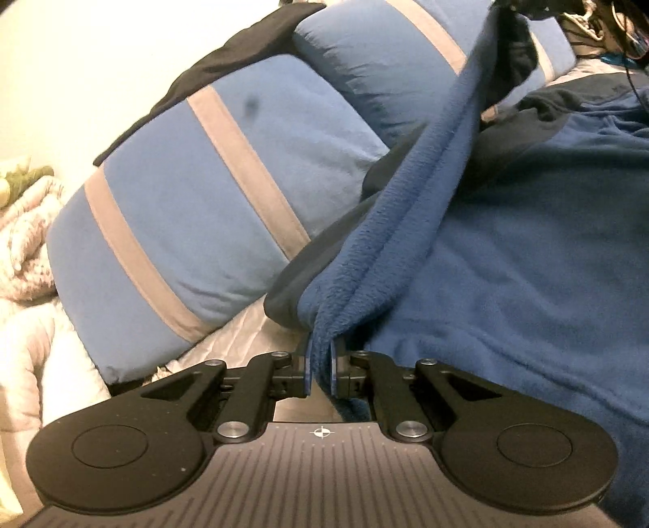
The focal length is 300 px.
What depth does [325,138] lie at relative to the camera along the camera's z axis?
379 millimetres

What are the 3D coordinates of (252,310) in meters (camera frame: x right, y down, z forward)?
(-0.099, 0.053, 0.419)

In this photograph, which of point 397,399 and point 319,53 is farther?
point 319,53

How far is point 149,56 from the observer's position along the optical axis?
1.734 feet

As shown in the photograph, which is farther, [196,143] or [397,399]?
[196,143]

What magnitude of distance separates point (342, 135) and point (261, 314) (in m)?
0.266

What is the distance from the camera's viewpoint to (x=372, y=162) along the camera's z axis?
0.387 m

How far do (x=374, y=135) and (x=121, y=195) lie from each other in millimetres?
374

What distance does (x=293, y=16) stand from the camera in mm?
370

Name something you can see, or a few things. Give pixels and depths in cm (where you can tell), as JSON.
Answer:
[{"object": "plain pale wall", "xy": [101, 73], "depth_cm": 50.5}, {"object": "crumpled pale blanket", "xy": [29, 243]}, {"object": "grey quilted bedspread", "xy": [239, 332], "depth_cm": 39.6}]

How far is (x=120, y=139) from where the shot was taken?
37.5 centimetres

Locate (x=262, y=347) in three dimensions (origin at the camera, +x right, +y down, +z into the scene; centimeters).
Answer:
(-7.0, 8.7, 34.5)

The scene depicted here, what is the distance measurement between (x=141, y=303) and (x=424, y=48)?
567mm

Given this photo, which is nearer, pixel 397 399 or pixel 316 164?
pixel 397 399

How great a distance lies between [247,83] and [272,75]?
41 mm

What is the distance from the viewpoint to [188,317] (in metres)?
0.400

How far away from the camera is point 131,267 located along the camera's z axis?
36.2 cm

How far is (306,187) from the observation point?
38.4cm
